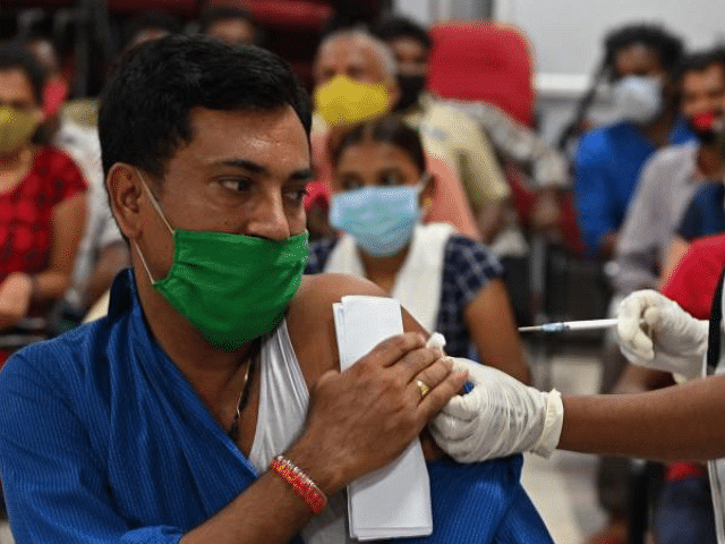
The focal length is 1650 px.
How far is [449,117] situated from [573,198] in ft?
4.43

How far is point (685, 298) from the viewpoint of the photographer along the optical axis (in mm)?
2654

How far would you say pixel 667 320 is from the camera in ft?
6.06

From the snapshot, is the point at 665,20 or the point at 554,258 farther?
the point at 665,20

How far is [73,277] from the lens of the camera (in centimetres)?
432

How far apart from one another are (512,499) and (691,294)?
1.12 metres

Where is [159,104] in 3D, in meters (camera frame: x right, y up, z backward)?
(-0.20, 0.16, -1.58)

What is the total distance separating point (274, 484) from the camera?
1.50 metres

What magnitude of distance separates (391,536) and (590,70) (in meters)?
6.83

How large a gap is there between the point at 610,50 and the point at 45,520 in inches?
220

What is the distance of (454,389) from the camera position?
1.57 m

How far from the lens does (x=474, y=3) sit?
850cm

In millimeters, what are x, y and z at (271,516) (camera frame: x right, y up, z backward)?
(-82, -220, -1481)

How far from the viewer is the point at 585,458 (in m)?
5.82

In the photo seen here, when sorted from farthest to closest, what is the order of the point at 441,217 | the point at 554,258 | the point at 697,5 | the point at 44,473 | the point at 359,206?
the point at 697,5, the point at 554,258, the point at 441,217, the point at 359,206, the point at 44,473

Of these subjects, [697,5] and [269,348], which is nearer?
[269,348]

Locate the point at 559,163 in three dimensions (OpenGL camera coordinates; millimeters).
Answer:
(779, 429, -6557)

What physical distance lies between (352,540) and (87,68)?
579cm

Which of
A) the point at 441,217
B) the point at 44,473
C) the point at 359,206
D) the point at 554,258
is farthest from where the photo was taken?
the point at 554,258

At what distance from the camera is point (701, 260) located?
2.69 m

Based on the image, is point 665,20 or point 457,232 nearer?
point 457,232

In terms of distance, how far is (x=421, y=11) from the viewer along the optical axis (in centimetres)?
850

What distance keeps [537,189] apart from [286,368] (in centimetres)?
479
